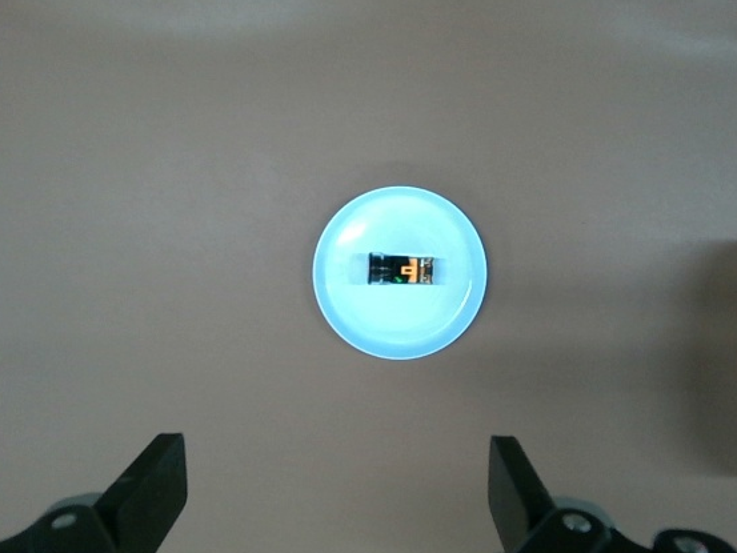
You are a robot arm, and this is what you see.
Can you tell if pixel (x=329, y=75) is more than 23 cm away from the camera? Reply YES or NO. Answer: YES.
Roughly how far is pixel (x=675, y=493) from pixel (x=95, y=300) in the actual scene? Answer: About 68.7 cm.
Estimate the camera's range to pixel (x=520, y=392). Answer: About 57.0 cm.
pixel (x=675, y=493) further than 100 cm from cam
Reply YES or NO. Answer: NO.
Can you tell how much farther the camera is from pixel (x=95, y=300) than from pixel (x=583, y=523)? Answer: About 49.4 cm.
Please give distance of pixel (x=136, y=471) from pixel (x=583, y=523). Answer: About 10.3 cm.
